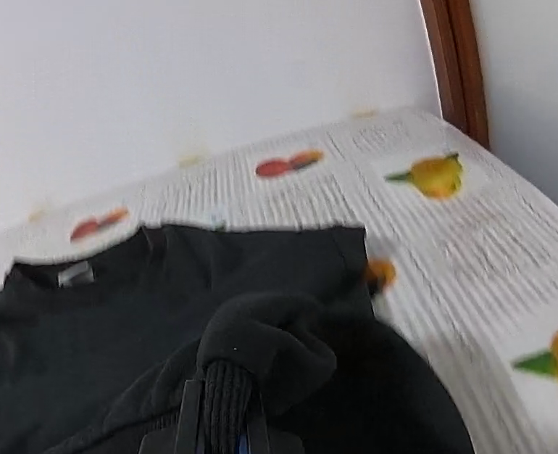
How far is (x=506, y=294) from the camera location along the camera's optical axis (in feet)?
0.917

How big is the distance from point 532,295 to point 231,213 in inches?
11.54

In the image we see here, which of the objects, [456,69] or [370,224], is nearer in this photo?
[370,224]

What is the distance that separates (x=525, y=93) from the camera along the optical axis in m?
0.441

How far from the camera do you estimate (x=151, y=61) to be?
1.702 ft

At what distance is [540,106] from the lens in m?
0.420

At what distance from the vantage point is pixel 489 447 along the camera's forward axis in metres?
0.197

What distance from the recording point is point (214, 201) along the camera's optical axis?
487 millimetres

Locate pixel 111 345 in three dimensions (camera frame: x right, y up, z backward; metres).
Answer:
(-0.127, -0.089, -0.316)

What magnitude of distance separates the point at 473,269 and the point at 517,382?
10.2 cm

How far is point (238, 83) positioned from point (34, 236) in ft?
1.109

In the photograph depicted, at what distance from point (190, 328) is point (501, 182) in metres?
0.307

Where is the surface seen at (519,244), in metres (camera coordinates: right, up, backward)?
(0.189, -0.008, -0.316)

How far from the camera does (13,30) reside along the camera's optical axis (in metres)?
0.462

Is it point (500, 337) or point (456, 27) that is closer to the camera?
point (500, 337)

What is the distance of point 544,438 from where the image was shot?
0.622 ft

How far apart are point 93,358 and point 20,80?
0.402m

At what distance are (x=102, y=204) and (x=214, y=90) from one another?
0.210m

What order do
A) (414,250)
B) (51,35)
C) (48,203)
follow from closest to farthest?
(414,250) < (51,35) < (48,203)

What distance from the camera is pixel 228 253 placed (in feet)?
1.199

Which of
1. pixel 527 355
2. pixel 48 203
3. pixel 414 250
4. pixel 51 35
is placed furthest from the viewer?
pixel 48 203

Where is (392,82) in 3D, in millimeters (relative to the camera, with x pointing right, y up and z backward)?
(156, 197, -577)

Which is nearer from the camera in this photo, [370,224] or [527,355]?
[527,355]
